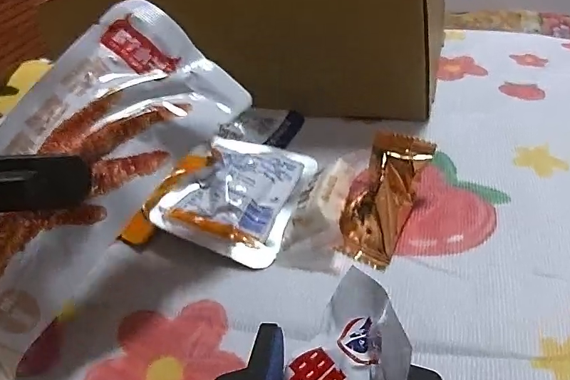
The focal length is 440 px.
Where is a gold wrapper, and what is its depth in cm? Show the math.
Pixel: (373, 216)
Edges: (361, 188), (411, 208)
Size in pixels = sqrt((411 - 361)**2 + (208 - 188)**2) = 54 px
Actual size ~ 2.5 cm
Distance = focal length * actual size / size in pixels = 440 * 2.5 / 54 = 20.4 cm
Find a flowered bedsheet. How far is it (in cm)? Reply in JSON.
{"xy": [568, 274], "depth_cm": 16.0}
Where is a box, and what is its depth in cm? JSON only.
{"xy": [322, 16], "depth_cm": 23.2}
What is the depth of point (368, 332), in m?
0.10
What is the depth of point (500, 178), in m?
0.21
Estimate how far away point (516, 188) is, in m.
0.20
